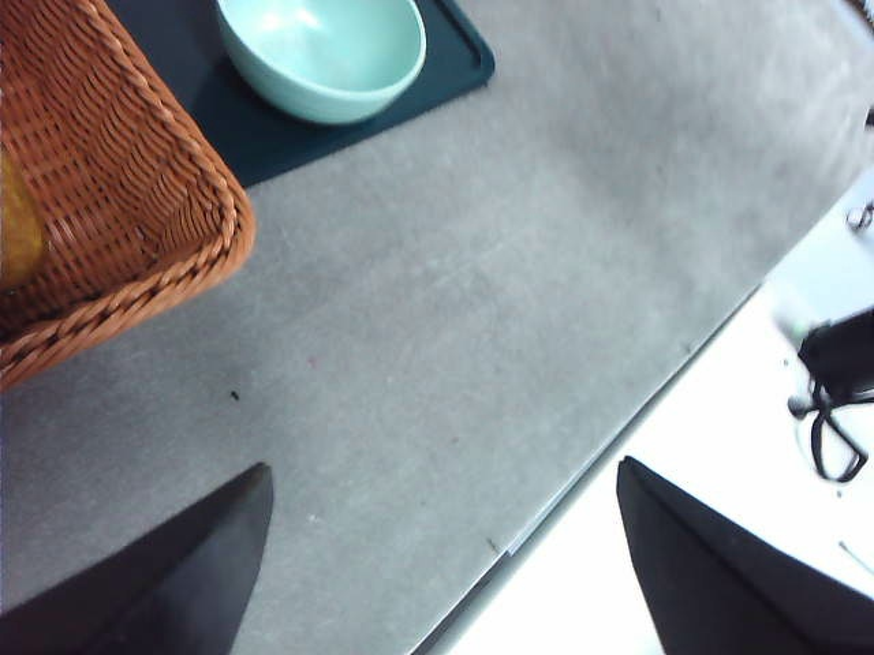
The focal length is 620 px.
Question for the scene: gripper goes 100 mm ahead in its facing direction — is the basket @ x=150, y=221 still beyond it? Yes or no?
yes
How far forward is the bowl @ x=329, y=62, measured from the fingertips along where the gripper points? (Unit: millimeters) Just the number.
338
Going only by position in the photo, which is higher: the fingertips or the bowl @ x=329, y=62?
the bowl @ x=329, y=62
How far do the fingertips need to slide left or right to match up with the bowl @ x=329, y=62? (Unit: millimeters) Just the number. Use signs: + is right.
-78
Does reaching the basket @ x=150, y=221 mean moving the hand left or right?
left
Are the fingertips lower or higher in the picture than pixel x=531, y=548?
higher
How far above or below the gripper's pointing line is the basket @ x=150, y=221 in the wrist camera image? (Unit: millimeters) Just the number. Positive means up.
14
